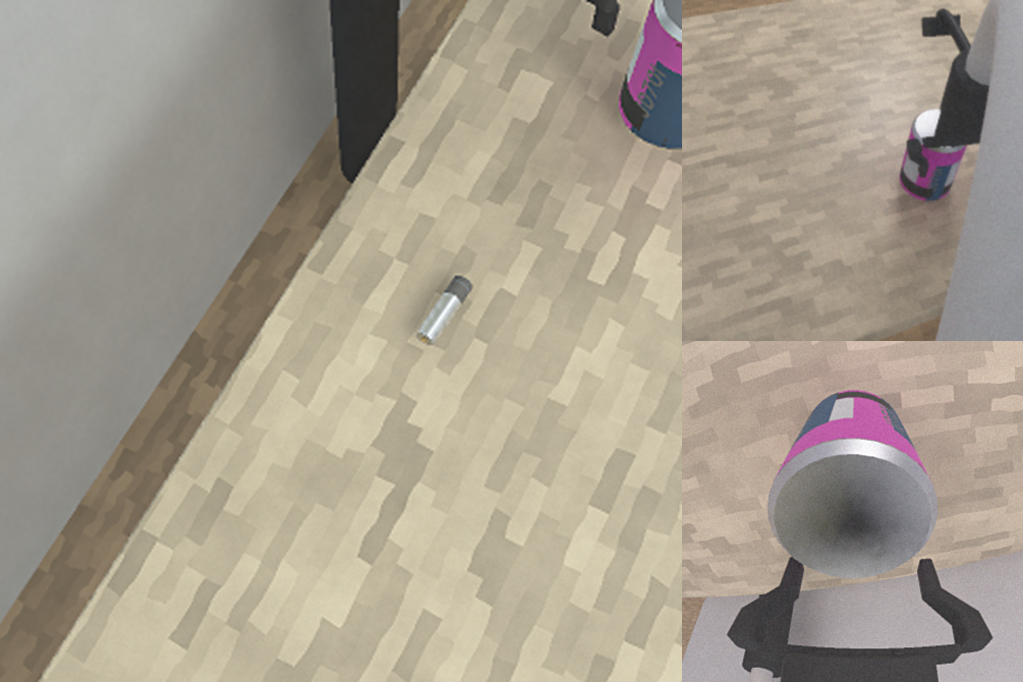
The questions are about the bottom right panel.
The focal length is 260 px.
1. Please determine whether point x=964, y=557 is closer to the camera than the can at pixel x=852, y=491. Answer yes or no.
No
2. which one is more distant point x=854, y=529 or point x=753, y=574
Point x=753, y=574
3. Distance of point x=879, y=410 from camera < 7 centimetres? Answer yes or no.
No
